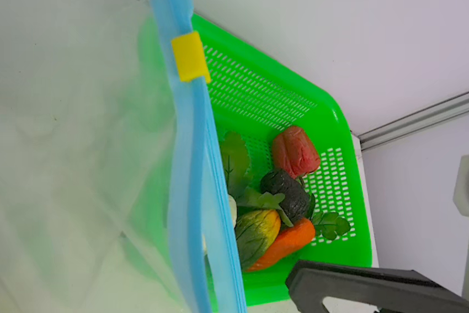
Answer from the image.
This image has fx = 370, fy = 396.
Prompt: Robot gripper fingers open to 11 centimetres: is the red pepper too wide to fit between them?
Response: Nope.

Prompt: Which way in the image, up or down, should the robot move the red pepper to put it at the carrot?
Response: Down.

